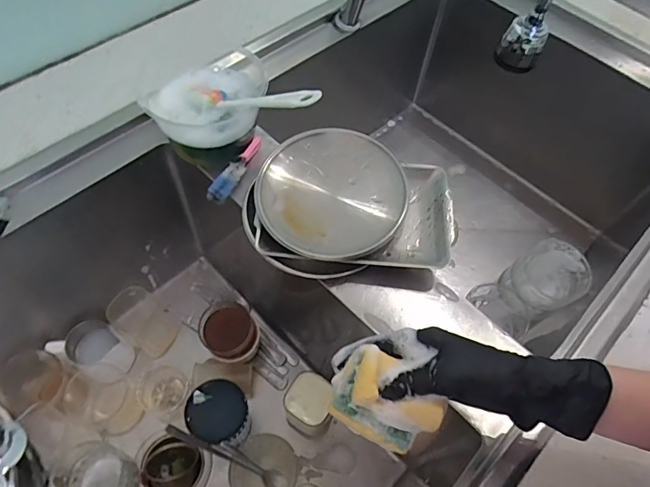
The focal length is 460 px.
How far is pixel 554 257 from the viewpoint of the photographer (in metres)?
0.60

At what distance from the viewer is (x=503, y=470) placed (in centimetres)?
40.1

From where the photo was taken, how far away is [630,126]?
2.845 ft

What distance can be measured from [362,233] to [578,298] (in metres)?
0.29

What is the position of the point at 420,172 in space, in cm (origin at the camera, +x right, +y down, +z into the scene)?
(11.3, -8.4, 54.0)

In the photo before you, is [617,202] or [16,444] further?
[617,202]

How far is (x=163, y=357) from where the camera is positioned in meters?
0.73

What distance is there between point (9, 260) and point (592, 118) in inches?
41.15

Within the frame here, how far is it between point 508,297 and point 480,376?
31.4 centimetres

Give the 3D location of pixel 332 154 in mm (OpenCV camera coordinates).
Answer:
(9, -104, 537)

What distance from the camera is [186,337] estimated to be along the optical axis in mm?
744

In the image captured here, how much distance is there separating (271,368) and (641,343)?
492 millimetres

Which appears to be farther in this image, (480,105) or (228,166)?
(480,105)

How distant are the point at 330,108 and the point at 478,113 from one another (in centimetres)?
36.0

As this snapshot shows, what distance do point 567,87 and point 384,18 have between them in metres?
0.36

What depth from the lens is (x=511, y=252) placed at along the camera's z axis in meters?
0.85

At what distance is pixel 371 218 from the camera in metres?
0.54

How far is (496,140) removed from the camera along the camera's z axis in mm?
1068

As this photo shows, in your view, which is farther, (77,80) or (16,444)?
(77,80)

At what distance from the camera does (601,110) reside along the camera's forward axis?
0.86 meters

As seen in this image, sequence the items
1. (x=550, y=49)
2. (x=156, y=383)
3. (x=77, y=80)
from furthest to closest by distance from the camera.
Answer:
(x=550, y=49) → (x=156, y=383) → (x=77, y=80)

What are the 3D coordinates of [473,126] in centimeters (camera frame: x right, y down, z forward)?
(33.8, -26.7, 104.6)

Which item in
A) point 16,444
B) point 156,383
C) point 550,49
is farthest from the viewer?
point 550,49
